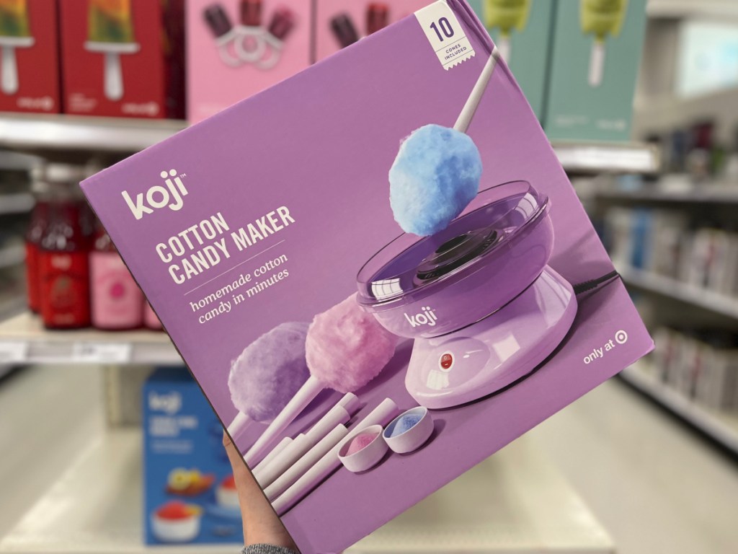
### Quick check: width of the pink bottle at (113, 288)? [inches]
~2.5 in

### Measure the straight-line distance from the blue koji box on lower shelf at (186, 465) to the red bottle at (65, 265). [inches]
~12.8 in

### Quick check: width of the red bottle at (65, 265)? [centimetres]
~6.9 cm

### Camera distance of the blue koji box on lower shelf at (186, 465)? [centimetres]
~104.0 cm

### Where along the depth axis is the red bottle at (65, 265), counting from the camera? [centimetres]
~99.9 cm

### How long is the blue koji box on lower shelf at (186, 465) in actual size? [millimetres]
~250 mm

